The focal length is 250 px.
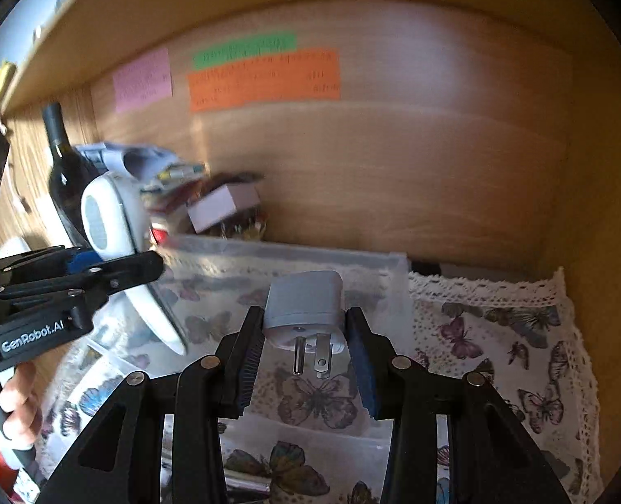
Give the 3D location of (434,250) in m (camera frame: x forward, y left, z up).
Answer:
(0.326, -0.173, 0.002)

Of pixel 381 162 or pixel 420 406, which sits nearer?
pixel 420 406

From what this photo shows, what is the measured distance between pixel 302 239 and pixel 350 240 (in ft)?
0.231

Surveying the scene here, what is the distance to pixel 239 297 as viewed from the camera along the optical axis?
28.0 cm

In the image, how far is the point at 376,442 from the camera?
0.148 m

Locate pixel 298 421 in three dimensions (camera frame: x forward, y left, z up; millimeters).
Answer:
(166, 9, -133)

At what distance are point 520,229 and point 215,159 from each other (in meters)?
0.447

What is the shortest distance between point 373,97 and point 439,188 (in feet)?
0.439

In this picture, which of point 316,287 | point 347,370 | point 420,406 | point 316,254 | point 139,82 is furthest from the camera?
point 139,82

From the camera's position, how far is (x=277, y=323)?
100 millimetres

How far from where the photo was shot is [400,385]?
0.065 m

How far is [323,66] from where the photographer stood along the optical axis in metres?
0.225

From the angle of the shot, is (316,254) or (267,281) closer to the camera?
(316,254)

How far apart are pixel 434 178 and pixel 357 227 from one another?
12.3 cm

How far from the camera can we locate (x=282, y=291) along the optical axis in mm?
111

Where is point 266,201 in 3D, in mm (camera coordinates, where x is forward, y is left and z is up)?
(348, 61, 71)

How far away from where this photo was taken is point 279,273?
30.4cm

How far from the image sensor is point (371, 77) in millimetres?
222

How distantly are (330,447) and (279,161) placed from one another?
1.028 feet

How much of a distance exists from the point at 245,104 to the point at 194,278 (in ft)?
0.749

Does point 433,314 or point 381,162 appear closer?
point 433,314

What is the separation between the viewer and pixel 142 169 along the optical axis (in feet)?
0.893

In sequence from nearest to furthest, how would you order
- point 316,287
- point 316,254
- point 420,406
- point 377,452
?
point 420,406 < point 316,287 < point 377,452 < point 316,254
